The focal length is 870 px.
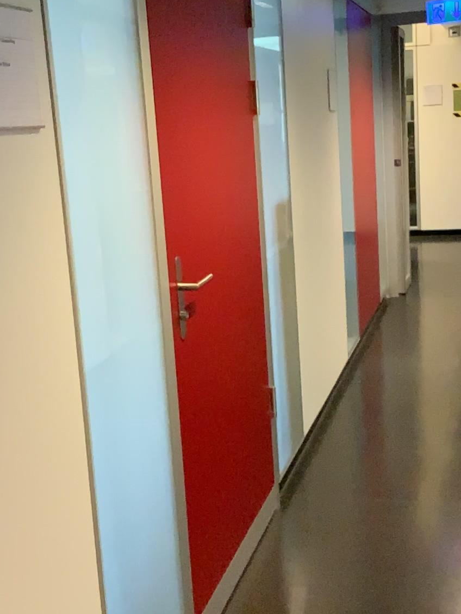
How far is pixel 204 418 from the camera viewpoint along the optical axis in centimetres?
259

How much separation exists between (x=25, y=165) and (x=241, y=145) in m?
1.47

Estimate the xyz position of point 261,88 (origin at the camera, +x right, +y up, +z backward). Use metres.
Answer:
(0.12, 0.84, -3.30)

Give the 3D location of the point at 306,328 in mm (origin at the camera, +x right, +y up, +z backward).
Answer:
(348, -99, -3996)

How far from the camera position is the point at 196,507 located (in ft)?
8.21

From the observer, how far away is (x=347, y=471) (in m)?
3.70

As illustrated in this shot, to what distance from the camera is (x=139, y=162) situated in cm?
201

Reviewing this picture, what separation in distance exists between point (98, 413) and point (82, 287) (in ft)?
0.89

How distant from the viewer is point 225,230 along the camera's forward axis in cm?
280

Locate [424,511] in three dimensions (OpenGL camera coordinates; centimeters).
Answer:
(72, -76, -327)

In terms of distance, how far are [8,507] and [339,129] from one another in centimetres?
371

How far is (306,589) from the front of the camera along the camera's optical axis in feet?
9.21

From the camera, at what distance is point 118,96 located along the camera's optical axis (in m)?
1.93

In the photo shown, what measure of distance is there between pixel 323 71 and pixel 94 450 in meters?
3.01

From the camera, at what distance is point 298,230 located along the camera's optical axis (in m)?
3.83

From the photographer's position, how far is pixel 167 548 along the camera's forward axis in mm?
2294
